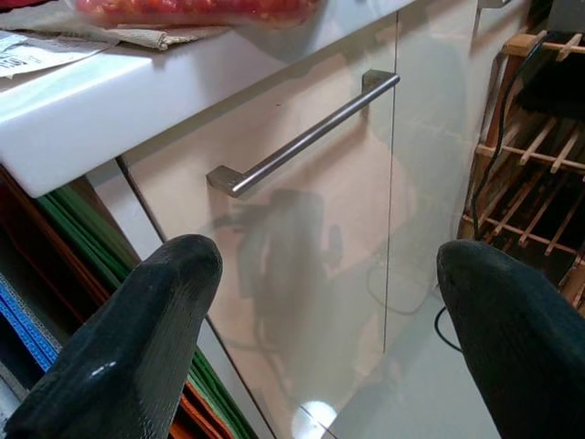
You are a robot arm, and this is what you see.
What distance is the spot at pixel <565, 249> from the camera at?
71.7 centimeters
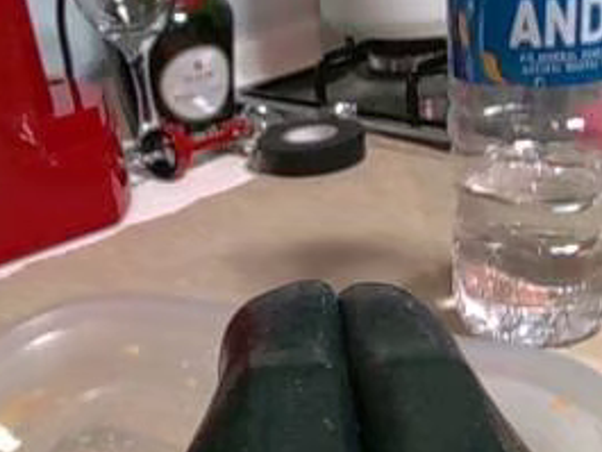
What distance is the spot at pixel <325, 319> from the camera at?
8.7 centimeters
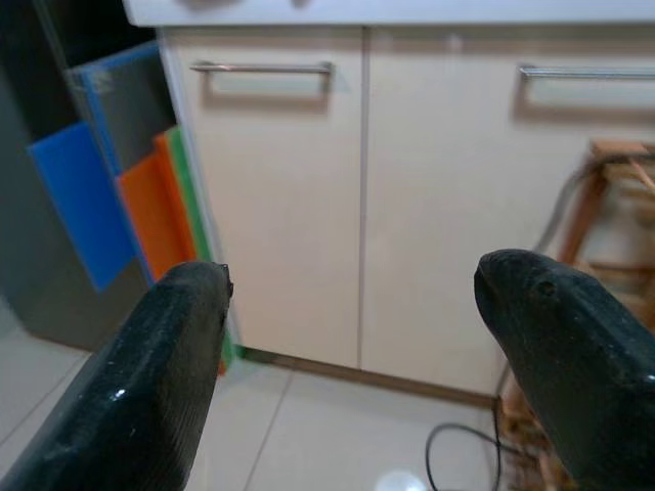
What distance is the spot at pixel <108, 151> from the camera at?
60.3 centimeters
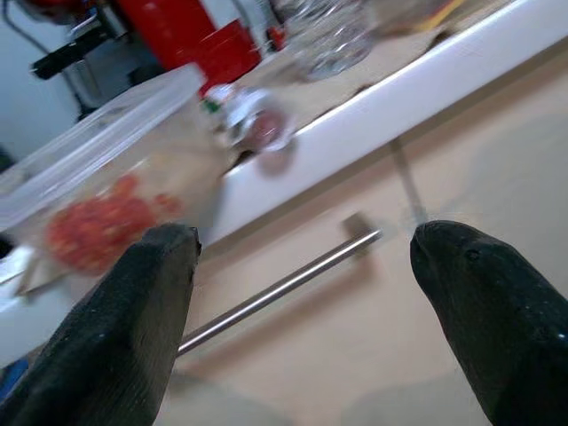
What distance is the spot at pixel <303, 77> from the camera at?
30.0 centimeters
